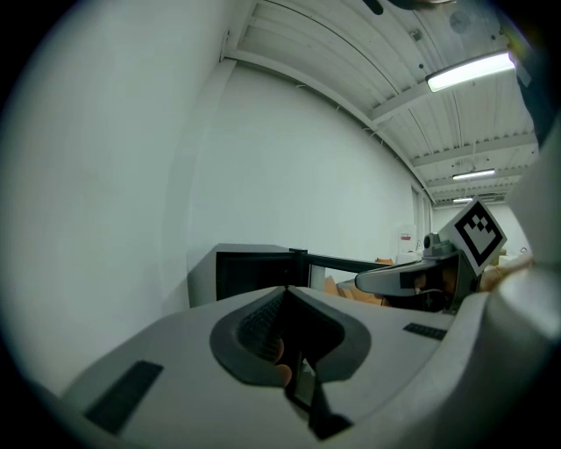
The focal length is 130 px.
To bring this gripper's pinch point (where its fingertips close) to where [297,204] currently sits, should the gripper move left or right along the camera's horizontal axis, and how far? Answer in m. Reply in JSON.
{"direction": "right", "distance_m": 0.111}

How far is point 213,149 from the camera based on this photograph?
0.76 m

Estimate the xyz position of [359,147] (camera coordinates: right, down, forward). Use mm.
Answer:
(1017, -976, 1457)

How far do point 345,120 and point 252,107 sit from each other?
1255 millimetres

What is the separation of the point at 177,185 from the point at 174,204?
11.1 cm

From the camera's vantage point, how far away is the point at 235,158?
823 mm

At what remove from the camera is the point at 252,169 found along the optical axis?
2.872 feet

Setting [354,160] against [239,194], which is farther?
[354,160]

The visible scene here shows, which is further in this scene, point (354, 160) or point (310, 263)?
point (354, 160)

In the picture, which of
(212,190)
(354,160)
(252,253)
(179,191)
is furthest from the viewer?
(354,160)

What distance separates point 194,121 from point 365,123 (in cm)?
206.8

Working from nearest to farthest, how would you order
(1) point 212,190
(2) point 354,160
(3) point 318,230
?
1. (1) point 212,190
2. (3) point 318,230
3. (2) point 354,160

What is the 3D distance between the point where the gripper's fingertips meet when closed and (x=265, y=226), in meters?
0.80

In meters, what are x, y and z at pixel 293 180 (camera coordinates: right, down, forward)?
(0.086, -0.329, 1.008)

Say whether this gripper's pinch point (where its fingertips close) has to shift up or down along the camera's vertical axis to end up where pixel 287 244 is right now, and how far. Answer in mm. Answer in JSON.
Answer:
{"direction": "down", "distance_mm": 110}

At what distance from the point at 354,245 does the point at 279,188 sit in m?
0.99

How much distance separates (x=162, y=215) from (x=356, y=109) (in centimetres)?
221.7

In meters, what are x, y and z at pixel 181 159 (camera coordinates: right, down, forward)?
(-0.597, -0.372, 0.625)

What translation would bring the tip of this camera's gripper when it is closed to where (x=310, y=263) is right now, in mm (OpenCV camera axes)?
(112, 122, 428)

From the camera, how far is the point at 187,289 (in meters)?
0.61

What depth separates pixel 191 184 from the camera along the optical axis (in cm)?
66.0

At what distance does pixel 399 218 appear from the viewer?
6.240ft

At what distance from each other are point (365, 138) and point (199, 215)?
7.356 ft

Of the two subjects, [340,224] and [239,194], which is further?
[340,224]

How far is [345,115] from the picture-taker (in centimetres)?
140.8

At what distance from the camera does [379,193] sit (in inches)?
63.01

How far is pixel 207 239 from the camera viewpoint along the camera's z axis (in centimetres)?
74.1
